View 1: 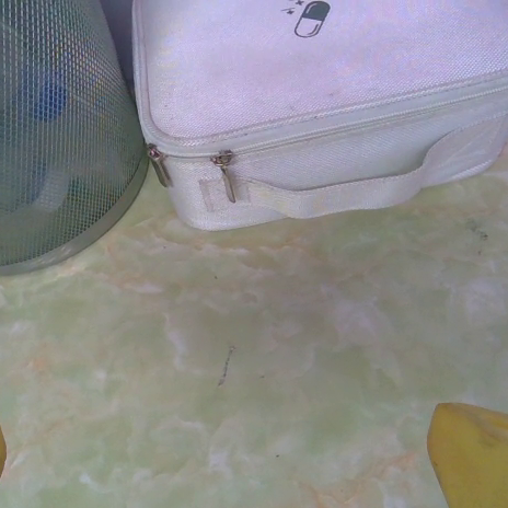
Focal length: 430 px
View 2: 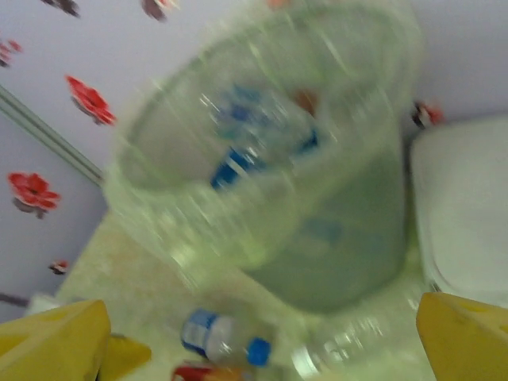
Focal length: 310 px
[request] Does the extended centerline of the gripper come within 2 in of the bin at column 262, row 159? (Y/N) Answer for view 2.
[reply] Y
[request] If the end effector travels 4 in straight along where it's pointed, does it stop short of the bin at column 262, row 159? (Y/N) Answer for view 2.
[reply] Y
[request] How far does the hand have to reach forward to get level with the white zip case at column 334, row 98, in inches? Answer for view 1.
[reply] 7.6 in
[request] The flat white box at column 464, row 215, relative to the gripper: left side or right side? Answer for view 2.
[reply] right
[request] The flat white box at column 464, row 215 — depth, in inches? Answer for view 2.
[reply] 12.2 in
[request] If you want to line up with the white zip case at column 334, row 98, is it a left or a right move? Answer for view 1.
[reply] right
